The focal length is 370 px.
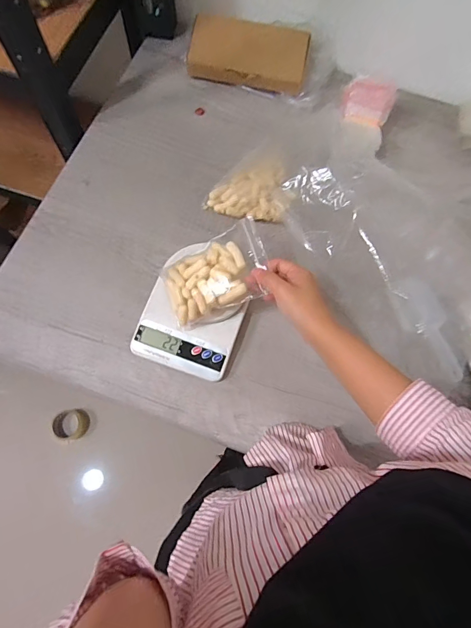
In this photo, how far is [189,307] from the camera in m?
0.467

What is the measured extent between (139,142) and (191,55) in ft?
0.639

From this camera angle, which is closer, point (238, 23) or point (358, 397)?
point (358, 397)

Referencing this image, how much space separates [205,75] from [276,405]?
58.0 cm

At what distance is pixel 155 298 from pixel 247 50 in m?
0.484

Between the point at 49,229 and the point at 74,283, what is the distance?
0.332 ft

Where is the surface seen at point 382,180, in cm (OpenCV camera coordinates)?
(20.4, -18.5, 51.7)

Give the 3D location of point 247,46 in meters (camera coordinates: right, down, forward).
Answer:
(0.021, -0.471, 0.656)

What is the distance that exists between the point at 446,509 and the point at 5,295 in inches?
21.77

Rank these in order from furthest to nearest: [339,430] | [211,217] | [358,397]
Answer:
[211,217] → [339,430] → [358,397]

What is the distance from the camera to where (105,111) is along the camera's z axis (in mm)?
647

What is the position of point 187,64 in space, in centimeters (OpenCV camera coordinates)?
(-8.6, -44.4, 66.5)

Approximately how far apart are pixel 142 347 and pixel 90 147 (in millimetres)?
362

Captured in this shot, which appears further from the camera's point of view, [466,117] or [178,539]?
[466,117]

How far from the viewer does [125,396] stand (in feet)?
1.583

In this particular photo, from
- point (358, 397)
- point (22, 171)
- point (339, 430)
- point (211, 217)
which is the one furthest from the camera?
point (22, 171)

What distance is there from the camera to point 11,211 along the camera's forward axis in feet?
3.838

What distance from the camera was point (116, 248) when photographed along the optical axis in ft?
1.790

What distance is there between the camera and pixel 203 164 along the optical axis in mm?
616

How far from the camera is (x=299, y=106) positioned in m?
0.653

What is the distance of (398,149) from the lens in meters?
0.664

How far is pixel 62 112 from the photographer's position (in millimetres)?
596

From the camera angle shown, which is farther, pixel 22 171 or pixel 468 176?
pixel 22 171
